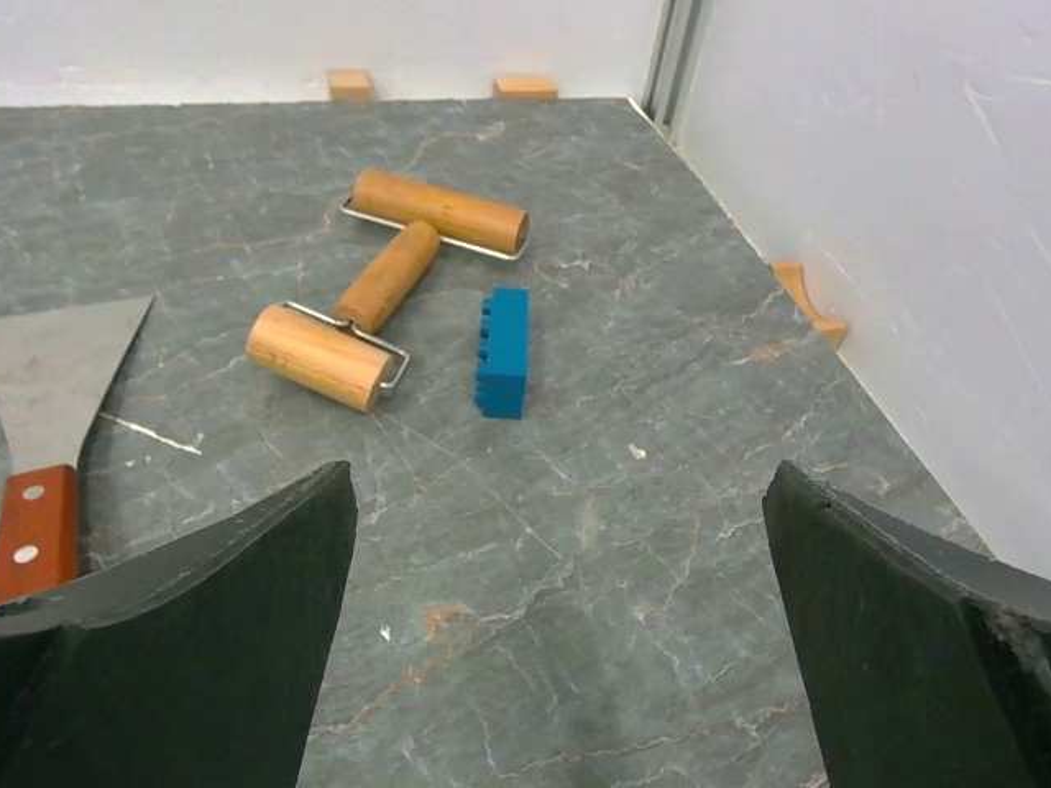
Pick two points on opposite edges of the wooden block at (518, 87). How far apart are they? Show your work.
Real size ≈ 5.3 cm
Edge pixels: (495, 87), (557, 87)
Size in the image = 557 - 495 = 62 px
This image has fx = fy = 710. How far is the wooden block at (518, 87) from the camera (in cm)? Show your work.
Distance = focal length * real size / size in the image = 710 * 5.3 / 62 = 60.7 cm
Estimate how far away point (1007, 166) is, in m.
0.340
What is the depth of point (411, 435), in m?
0.334
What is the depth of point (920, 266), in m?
0.398
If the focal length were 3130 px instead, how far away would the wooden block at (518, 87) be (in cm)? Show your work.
Distance = focal length * real size / size in the image = 3130 * 5.3 / 62 = 267.6 cm
